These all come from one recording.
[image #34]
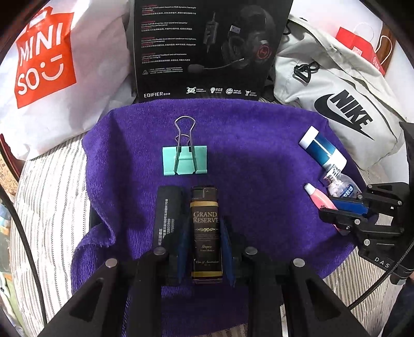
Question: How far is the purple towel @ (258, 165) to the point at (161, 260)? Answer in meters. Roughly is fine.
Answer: ~0.14 m

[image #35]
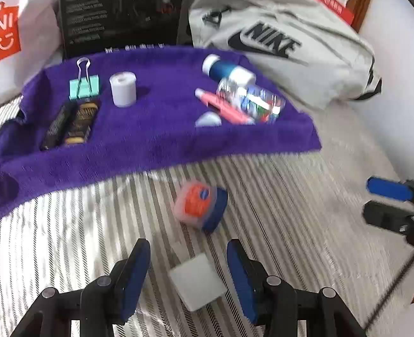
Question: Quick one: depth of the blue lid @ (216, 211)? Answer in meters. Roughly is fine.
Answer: ~0.13 m

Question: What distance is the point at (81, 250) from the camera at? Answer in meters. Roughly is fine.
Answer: ~0.11 m

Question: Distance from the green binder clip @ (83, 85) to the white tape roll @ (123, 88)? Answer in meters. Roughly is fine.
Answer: ~0.07 m

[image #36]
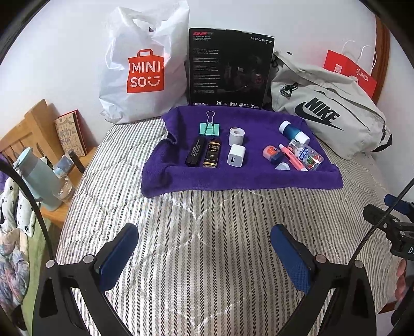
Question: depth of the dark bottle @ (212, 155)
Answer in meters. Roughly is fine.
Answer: ~0.28 m

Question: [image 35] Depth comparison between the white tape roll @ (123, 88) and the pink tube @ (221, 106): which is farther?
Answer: the pink tube

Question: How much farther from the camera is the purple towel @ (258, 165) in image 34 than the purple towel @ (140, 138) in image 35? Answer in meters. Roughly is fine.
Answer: 0.03 m

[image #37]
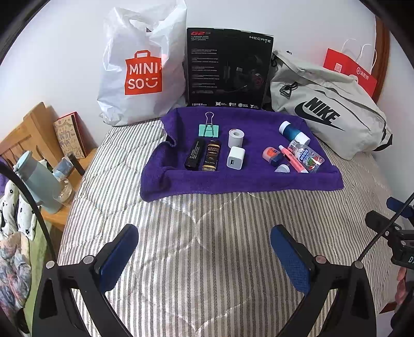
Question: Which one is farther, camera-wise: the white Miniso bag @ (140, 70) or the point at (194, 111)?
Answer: the point at (194, 111)

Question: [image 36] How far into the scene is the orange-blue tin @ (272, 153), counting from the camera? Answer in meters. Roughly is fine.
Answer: ~0.28 m

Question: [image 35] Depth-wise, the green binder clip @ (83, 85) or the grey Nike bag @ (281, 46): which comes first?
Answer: the green binder clip

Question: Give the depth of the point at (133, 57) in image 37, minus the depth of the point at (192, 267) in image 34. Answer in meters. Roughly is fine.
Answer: 0.13 m

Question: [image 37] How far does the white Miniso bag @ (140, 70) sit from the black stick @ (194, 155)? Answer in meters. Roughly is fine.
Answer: ~0.22 m

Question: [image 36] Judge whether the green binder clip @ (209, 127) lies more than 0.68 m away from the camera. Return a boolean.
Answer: false

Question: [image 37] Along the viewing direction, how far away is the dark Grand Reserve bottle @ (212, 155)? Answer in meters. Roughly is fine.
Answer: ~0.28 m

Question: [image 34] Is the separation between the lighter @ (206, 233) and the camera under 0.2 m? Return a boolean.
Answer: true

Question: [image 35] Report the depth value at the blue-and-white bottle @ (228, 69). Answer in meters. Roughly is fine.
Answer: ~0.25 m

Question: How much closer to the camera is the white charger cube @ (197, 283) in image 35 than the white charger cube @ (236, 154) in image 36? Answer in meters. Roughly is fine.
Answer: 0.16 m

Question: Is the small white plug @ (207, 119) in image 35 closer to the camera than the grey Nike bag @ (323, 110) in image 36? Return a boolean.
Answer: true

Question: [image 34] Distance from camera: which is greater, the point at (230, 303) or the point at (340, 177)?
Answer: the point at (340, 177)

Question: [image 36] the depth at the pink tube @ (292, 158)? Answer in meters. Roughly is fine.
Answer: ~0.28 m

